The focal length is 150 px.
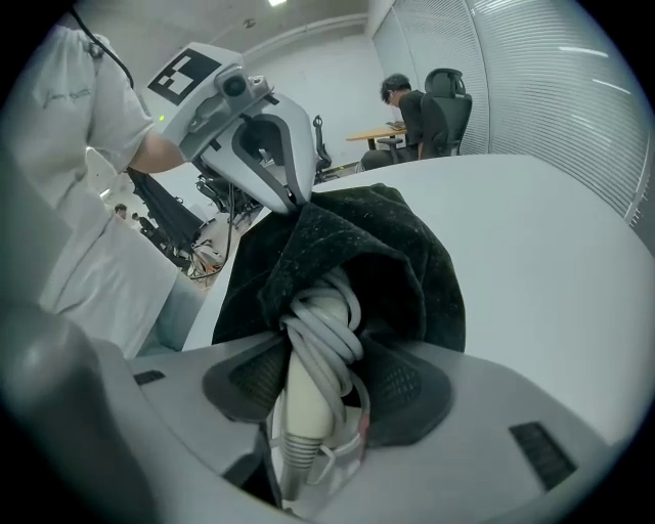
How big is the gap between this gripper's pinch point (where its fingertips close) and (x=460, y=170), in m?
0.425

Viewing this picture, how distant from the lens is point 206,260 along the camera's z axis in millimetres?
1781

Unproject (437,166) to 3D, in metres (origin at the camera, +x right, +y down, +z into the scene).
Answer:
(0.264, -0.229, 0.306)

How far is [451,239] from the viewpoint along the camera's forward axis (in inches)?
6.12

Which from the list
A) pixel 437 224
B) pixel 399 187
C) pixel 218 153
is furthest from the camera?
pixel 399 187

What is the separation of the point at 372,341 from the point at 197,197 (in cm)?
448.5

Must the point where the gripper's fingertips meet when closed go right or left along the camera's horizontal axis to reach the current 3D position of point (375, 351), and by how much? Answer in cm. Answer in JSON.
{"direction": "right", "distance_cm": 3.0}

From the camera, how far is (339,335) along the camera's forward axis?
79 millimetres

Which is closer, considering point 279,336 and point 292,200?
point 279,336

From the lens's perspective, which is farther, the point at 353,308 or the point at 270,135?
the point at 270,135

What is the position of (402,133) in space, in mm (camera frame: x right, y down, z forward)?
(592, -1032, 1005)

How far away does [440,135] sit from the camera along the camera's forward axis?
23.52 inches

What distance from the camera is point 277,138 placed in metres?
0.117

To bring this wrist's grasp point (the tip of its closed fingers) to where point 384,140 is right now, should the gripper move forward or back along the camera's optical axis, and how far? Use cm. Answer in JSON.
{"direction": "forward", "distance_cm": 70.5}

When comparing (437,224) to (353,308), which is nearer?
(353,308)

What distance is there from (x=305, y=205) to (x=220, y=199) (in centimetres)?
302.3

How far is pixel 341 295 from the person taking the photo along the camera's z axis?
0.087 m

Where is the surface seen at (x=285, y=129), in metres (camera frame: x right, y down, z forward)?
(-0.036, -0.103, 0.100)

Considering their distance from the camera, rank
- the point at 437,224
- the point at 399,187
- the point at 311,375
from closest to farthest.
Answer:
the point at 311,375 < the point at 437,224 < the point at 399,187

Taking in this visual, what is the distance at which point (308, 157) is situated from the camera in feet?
0.349

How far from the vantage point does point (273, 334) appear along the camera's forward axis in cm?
8.1

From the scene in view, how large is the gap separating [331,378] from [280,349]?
0.104ft

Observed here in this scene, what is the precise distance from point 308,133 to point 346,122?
10.569 feet

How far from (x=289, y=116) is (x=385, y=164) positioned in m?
1.076

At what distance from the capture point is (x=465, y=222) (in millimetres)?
165

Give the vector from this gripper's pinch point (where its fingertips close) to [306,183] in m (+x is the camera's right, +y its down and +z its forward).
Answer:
(-0.011, -0.110, 0.003)

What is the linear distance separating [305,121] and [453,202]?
0.776ft
